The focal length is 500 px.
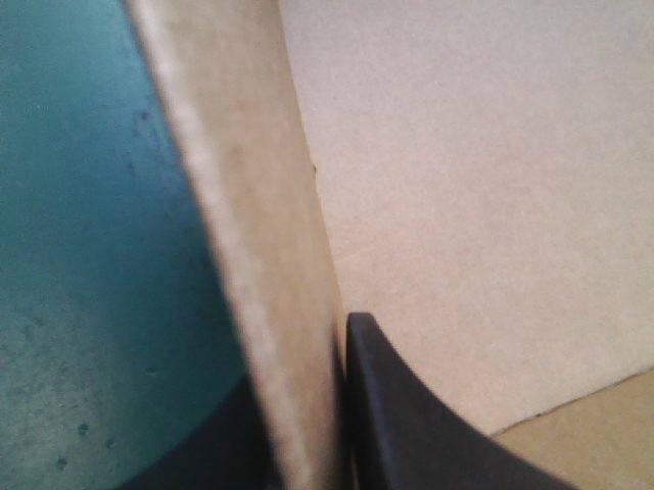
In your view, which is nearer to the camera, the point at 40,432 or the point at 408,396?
the point at 408,396

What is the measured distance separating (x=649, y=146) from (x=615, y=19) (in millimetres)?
53

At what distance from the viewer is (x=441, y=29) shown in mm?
193

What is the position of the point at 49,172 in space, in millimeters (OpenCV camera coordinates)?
(-93, -16, 174)

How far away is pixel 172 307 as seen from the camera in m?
0.181

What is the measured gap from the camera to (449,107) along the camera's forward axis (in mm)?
194

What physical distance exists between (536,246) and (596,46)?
84 millimetres

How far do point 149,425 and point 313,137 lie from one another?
0.118 metres

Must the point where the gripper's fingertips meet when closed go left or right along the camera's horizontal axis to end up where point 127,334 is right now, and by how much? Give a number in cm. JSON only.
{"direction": "left", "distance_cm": 7.0}

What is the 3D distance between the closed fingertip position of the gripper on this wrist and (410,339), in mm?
80

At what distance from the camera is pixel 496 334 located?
19.7 centimetres

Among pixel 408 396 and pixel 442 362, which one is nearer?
pixel 408 396

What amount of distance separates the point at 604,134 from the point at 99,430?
220mm

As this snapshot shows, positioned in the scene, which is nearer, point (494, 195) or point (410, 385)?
point (410, 385)

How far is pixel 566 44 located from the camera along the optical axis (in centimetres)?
20.1

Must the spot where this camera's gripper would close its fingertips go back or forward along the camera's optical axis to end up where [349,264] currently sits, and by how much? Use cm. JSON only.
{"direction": "forward", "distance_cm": 6.8}

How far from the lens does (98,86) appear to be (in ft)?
0.575

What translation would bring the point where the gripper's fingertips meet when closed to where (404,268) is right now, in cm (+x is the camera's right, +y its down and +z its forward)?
(2.9, -1.3, 7.2)

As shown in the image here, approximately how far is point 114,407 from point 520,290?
0.512 ft

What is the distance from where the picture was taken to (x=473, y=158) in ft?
0.642

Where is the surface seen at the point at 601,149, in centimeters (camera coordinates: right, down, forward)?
(11.1, -2.8, 20.4)

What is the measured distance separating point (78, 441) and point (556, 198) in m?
0.197

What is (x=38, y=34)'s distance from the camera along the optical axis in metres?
0.173

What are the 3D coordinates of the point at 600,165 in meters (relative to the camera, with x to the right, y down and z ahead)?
(0.111, -0.022, 0.204)

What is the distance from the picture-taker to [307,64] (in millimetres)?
186
